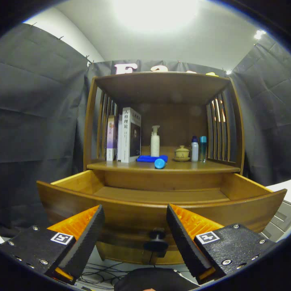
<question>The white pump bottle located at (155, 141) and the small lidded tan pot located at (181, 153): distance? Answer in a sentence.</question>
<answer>The distance separating the white pump bottle located at (155, 141) and the small lidded tan pot located at (181, 153) is roughly 14.1 cm.</answer>
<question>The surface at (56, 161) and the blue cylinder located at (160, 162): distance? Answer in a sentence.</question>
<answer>The distance separating the surface at (56, 161) and the blue cylinder located at (160, 162) is roughly 82.6 cm.</answer>
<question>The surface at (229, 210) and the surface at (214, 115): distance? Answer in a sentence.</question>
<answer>The distance separating the surface at (229, 210) and the surface at (214, 115) is roughly 56.4 cm.</answer>
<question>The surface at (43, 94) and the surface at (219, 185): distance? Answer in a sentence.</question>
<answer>The distance separating the surface at (43, 94) and the surface at (219, 185) is roughly 129.5 cm.</answer>
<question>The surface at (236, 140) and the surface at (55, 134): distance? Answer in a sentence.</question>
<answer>The distance separating the surface at (236, 140) and the surface at (55, 134) is roughly 111.1 cm.</answer>
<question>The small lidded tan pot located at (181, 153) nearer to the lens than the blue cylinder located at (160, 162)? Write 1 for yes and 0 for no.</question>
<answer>0</answer>
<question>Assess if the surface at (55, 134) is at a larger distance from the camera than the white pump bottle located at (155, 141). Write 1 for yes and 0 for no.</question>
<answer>1</answer>
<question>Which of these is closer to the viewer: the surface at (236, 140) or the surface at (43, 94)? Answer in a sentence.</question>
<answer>In the depth comparison of the surface at (236, 140) and the surface at (43, 94), the closer one is the surface at (236, 140).</answer>
